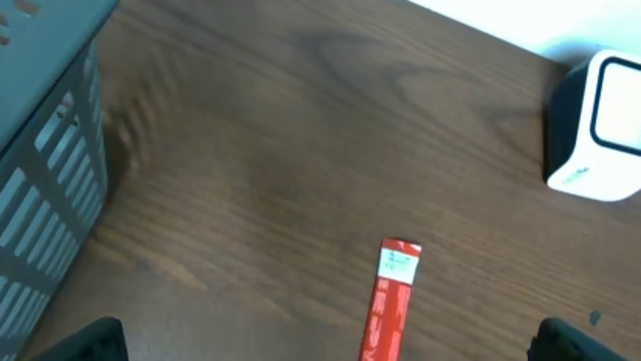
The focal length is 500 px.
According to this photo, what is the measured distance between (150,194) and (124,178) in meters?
0.024

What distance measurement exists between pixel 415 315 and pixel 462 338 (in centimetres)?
4.5

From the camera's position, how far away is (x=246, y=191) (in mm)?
426

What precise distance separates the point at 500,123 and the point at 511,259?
14.0cm

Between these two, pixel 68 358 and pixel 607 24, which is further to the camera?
pixel 607 24

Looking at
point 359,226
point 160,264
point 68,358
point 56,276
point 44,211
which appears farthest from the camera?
point 359,226

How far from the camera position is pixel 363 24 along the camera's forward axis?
512mm

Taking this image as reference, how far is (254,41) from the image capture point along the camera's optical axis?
476mm

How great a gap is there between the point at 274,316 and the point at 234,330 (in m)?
0.032

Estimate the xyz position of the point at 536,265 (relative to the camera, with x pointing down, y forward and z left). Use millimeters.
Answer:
(79, 464, -200)

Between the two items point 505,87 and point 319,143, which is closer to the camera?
point 319,143

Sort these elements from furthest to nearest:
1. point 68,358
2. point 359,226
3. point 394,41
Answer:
point 394,41, point 359,226, point 68,358

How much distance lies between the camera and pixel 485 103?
513mm

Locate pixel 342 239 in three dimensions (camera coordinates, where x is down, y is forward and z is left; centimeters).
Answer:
(5.0, 43.1, -1.9)

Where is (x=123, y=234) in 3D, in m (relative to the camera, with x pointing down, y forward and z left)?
(0.042, 0.392, 0.153)

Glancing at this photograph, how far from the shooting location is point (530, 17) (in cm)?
51.5

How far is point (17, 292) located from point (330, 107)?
29.0 centimetres

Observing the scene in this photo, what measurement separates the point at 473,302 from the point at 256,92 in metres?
0.268

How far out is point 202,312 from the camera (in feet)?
1.269

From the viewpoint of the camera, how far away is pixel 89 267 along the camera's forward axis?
0.379 meters

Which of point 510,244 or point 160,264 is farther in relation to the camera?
point 510,244

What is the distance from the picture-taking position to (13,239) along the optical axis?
239 millimetres

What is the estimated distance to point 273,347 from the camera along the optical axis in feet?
1.279
